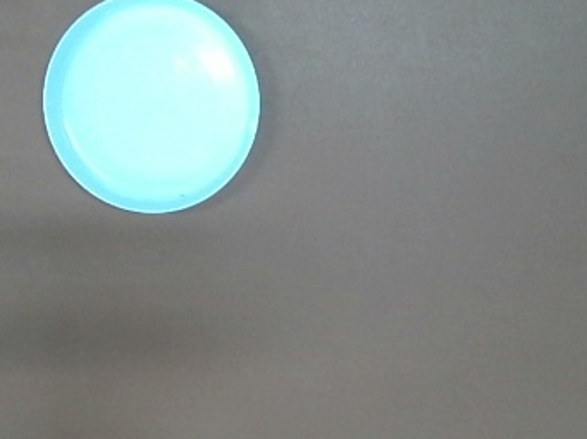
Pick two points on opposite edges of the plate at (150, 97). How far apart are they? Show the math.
True span ≈ 18.3 cm
Opposite edges: (43, 101), (259, 101)
Span in pixels = 259 - 43 = 216 px
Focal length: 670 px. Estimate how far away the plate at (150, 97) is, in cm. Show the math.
Distance = focal length · true span / span in pixels = 670 · 18.3 / 216 = 56.8 cm
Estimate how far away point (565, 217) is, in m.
0.595
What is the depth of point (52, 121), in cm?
57.1
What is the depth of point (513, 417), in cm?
64.0
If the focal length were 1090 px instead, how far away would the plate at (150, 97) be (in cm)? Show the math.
Distance = focal length · true span / span in pixels = 1090 · 18.3 / 216 = 92.3 cm
